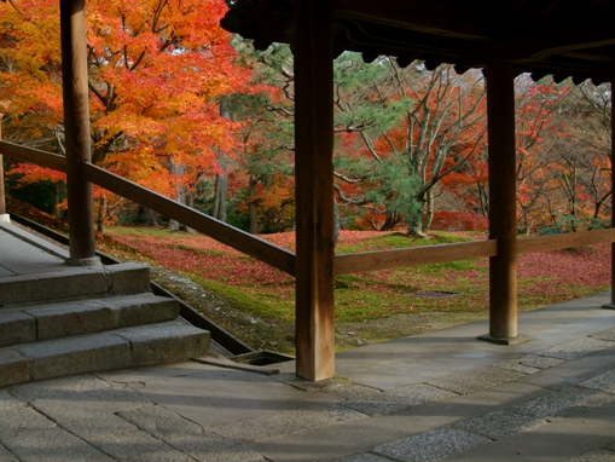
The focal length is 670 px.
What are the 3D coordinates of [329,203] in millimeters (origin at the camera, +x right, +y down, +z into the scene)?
(148, -193, 4765)

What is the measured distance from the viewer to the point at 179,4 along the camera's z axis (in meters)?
10.5

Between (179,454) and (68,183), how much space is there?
3512 millimetres

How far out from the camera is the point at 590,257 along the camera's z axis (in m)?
18.5

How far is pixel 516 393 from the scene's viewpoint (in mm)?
4735

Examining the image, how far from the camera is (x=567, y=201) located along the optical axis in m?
18.9

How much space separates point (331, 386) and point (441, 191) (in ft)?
51.9

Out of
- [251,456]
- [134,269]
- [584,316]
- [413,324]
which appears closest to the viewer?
[251,456]

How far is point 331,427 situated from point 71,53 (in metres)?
3.95

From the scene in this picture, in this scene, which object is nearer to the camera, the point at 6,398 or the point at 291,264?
the point at 6,398

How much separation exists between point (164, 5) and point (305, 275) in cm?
721

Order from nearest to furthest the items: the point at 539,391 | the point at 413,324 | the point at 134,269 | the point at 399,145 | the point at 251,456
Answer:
the point at 251,456, the point at 539,391, the point at 134,269, the point at 413,324, the point at 399,145

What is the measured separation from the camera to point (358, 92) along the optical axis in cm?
1732

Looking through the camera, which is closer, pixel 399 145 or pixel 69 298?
pixel 69 298

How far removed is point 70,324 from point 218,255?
11.1 meters

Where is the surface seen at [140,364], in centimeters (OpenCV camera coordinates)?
(-122, 98, 483)

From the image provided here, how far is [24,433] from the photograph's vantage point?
3506 mm

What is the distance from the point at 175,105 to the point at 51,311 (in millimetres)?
6152

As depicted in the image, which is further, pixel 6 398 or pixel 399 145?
pixel 399 145

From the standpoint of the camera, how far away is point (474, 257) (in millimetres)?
6115

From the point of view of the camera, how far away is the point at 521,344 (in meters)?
6.40

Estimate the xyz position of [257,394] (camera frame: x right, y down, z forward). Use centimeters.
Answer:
(-33, 108, 446)

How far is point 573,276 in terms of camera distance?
15.7 metres
